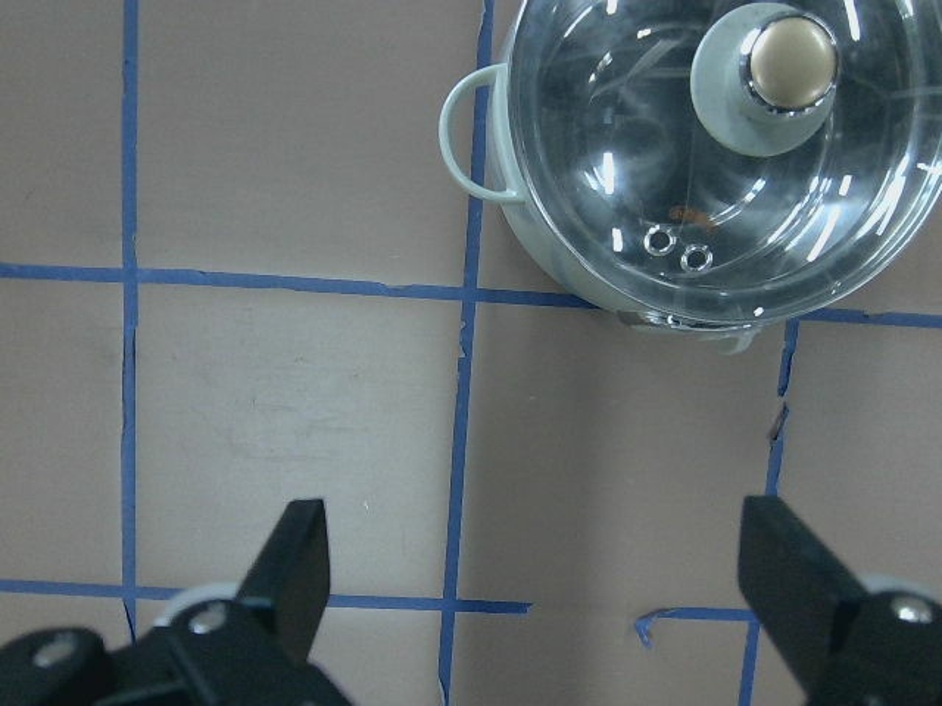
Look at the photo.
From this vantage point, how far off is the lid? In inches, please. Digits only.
16.6
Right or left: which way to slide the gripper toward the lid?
right
